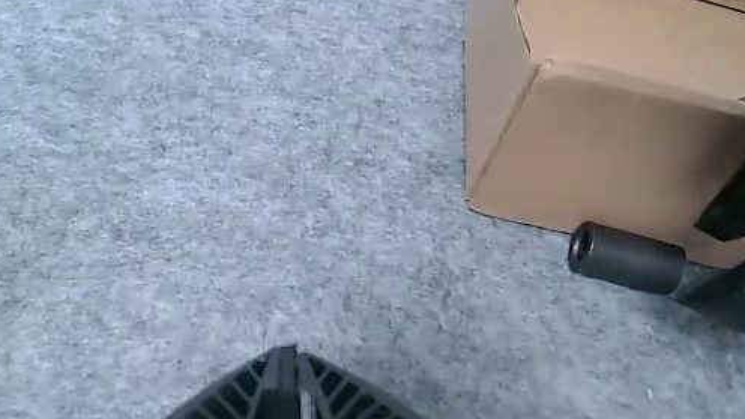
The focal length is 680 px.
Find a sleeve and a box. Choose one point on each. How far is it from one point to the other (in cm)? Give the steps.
Sleeve: pixel (627, 257), depth ~ 22.8 cm
Box: pixel (642, 114), depth ~ 20.1 cm
Gap in the image plane ~ 4.3 cm
Depth gap = 22.8 - 20.1 = 2.7 cm
Total distance = sqrt(gap in the image plane**2 + depth gap**2) = sqrt(4.3**2 + 2.7**2) = 5.1 cm
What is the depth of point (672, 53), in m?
0.33
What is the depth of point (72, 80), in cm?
24.5
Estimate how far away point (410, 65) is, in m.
0.29
